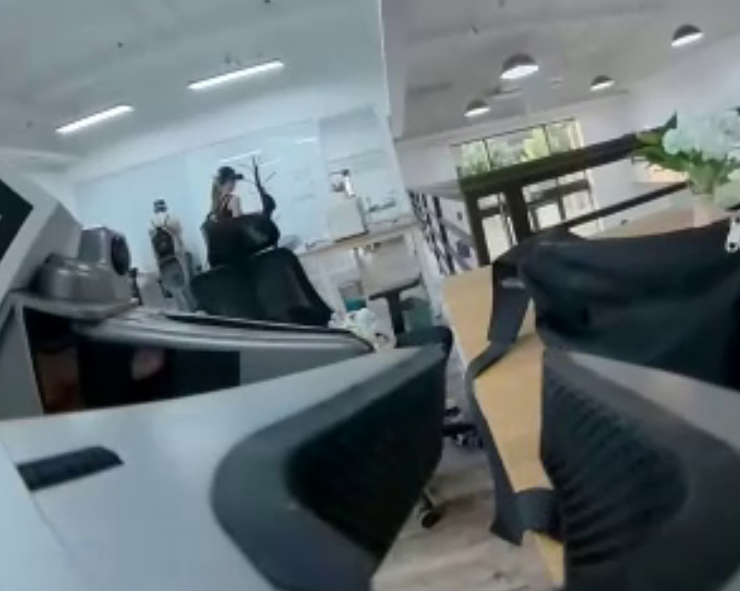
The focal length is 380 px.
The point at column 710, row 3 is at a depth of 122 inches.
The point at column 210, row 387 has a depth from the camera of 6 inches.
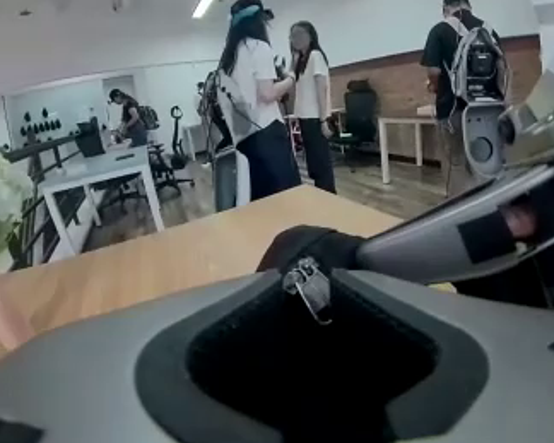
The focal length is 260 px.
The point at column 158, row 259 is at a depth of 21 inches.
The point at column 518, row 62 has a depth from the camera of 55 inches.
